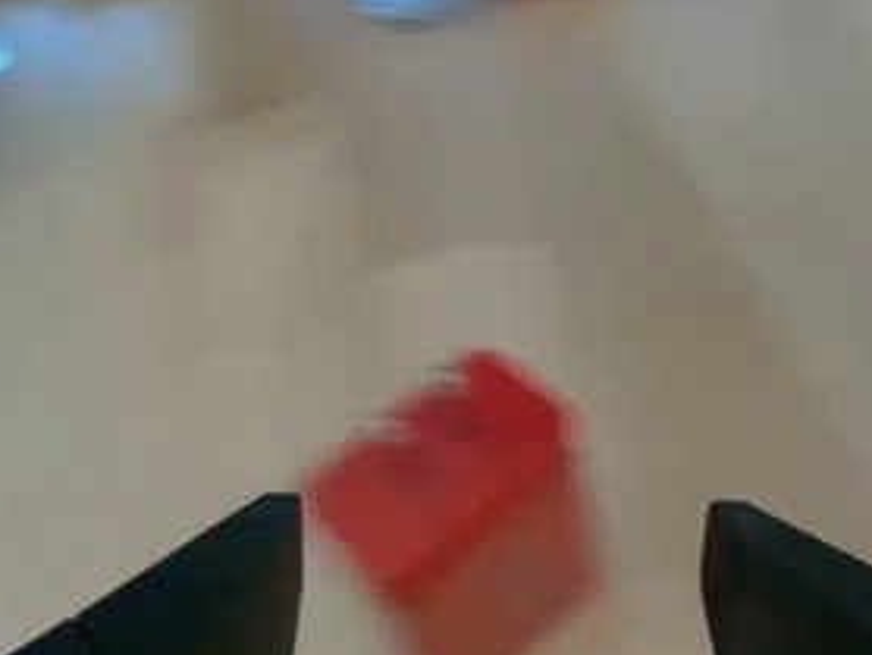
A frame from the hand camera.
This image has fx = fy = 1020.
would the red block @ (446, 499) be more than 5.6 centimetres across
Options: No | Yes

No

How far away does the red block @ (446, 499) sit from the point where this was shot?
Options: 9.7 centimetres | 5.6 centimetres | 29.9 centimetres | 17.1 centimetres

17.1 centimetres

